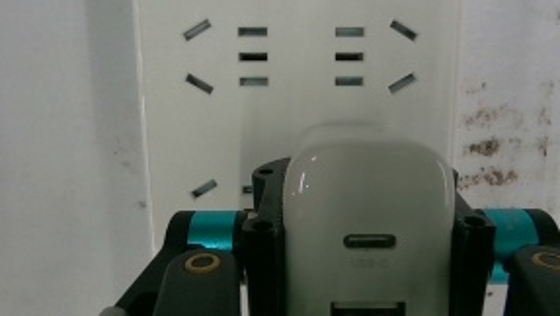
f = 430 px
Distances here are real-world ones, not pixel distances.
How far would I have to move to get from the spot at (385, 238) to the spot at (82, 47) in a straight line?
11.6 cm

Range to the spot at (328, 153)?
7.7 cm

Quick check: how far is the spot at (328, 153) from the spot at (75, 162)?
10.5 cm

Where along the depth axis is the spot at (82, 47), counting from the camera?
14.1 cm

